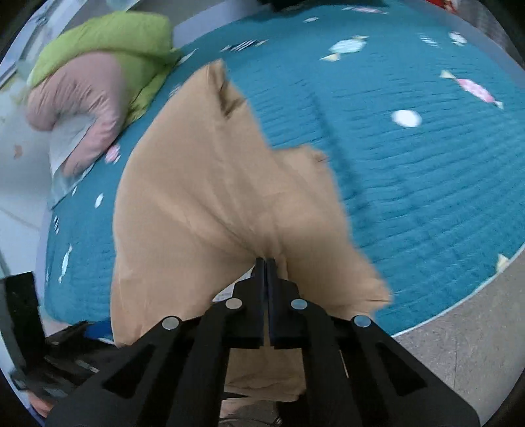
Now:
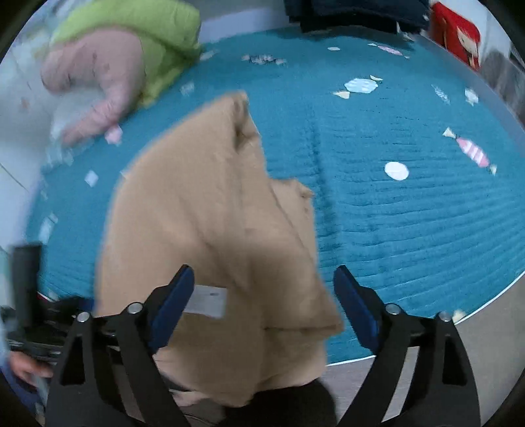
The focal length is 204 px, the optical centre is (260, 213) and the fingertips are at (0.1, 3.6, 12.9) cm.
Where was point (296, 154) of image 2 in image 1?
[300, 121]
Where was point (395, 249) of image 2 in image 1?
[426, 198]
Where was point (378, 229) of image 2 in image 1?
[404, 180]
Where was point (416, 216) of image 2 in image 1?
[439, 160]
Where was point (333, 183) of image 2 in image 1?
[345, 142]
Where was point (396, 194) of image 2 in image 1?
[413, 141]
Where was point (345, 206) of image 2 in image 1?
[364, 162]
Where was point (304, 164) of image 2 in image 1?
[309, 129]
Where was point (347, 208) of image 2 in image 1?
[366, 164]
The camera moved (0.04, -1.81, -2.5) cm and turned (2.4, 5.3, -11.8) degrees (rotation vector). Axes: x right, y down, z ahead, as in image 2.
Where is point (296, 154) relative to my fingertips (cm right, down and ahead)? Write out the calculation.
Same point in image 1: (300, 121)
Lens distortion: too large to triangulate
Estimated depth ≈ 32.9 cm
Right of the camera ≈ 6.1 cm
Down from the camera ≈ -10.0 cm
From the fingertips = (right, down, depth) − fingertips = (6.1, -10.0, 32.9) − (0.1, 3.6, 12.9) = (6.0, -13.6, 20.0) cm
Would the fingertips close on that exact spot? no
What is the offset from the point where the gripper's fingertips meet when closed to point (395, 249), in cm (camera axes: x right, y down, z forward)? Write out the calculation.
Same point in image 1: (426, 198)
Lens distortion: too large to triangulate
Estimated depth ≈ 22.2 cm
Right of the camera ≈ 17.7 cm
Down from the camera ≈ 4.6 cm
From the fingertips = (right, down, depth) − fingertips = (17.7, 4.6, 22.2) − (0.1, 3.6, 12.9) = (17.6, 1.0, 9.3) cm
Would the fingertips close on that exact spot? no
